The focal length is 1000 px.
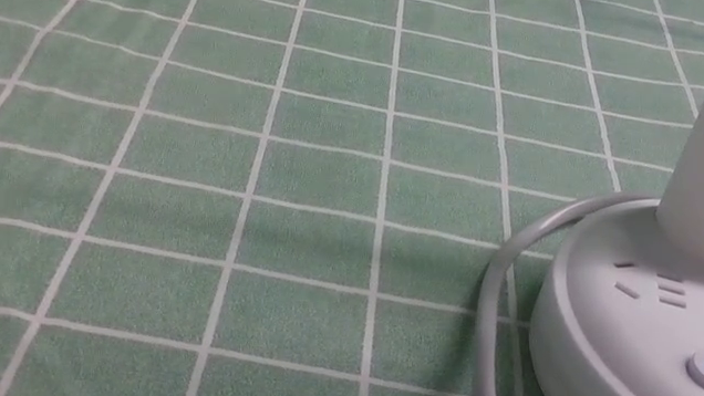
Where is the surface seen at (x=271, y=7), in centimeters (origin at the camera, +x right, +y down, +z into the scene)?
(-3.9, -9.2, 49.1)

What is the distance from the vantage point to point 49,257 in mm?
323

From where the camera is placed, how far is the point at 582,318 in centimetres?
29.6

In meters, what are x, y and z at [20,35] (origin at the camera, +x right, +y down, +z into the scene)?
(-0.138, -0.067, 0.429)

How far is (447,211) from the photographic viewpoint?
1.244ft

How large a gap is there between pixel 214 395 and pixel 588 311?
0.114 m

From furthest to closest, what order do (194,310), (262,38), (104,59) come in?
(262,38), (104,59), (194,310)

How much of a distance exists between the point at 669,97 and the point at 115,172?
0.892 ft

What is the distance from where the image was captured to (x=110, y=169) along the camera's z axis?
0.364 m

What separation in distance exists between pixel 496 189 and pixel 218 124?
0.372 ft

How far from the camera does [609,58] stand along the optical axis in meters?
0.509

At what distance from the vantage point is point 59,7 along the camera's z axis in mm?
453

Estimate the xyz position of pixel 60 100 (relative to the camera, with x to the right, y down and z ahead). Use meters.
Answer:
(-0.113, -0.038, 0.396)

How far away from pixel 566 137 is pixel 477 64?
0.065 m

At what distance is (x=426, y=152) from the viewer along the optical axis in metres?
0.409

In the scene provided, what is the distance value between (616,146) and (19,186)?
250 millimetres

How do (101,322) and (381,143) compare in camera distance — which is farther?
(381,143)

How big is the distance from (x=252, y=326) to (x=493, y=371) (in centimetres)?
7.6

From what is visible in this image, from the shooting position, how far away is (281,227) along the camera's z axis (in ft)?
1.163

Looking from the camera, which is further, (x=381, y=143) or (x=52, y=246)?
(x=381, y=143)

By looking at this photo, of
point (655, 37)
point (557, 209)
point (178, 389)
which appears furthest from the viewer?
point (655, 37)

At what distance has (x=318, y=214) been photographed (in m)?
0.364
